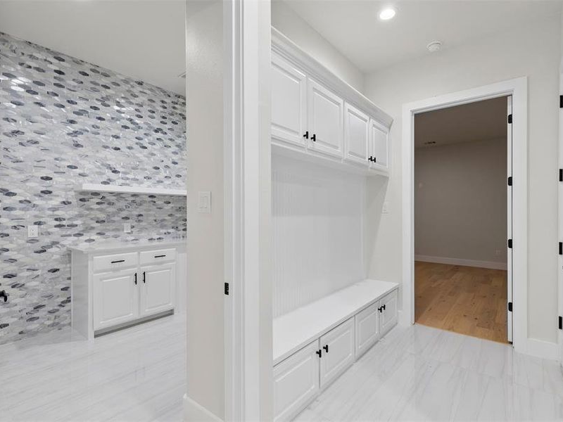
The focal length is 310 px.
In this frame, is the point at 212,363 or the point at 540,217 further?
the point at 540,217

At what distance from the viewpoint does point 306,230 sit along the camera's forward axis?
264 centimetres

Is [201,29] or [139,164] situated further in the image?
[139,164]

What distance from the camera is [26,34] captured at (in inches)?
116

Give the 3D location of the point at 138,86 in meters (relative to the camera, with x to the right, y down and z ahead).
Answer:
(-1.78, -1.55, 3.91)

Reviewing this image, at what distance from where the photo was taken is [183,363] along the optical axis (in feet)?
8.36

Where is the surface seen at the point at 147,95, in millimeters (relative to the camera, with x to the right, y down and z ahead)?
(-1709, -1481, 3997)

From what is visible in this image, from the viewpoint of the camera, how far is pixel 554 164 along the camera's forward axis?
2477 millimetres

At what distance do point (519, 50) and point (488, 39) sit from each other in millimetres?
300

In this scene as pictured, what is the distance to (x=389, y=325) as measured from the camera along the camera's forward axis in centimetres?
307

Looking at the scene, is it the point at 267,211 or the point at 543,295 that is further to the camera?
the point at 543,295

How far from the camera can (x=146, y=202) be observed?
13.0ft

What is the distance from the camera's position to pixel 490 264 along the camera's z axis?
6.42m

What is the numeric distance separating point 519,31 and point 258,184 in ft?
9.51

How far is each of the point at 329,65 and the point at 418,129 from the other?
357 cm

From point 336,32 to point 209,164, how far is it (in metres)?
2.03

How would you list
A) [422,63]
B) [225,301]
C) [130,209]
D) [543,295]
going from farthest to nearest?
[130,209]
[422,63]
[543,295]
[225,301]

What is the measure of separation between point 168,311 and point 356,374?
7.84 ft

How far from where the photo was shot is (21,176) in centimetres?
300

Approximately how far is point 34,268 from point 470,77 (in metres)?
4.62

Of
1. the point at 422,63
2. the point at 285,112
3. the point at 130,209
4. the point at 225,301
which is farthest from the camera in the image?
the point at 130,209

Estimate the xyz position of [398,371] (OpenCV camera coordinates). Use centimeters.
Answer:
(90, 123, 233)

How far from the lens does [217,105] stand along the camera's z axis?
1.59 metres
